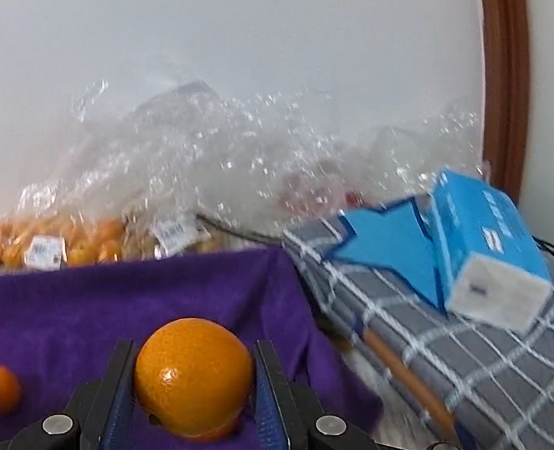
Between the surface at (472, 337) and the surface at (282, 113), the distance is 323mm.
Looking at the surface at (30, 28) and the surface at (472, 337), the camera sits closer to the surface at (472, 337).
The image puts the surface at (35, 258) at a depth of 385mm.
The direct distance between the surface at (30, 28) and the surface at (72, 157) works out to 183mm.
Between the surface at (282, 113) and the surface at (487, 375), the one more in the foreground is the surface at (487, 375).
A string stretched from the surface at (295, 355) to the surface at (35, 258) would measure 322mm.
For the surface at (72, 157) versus the surface at (295, 355), the deeper object is the surface at (72, 157).
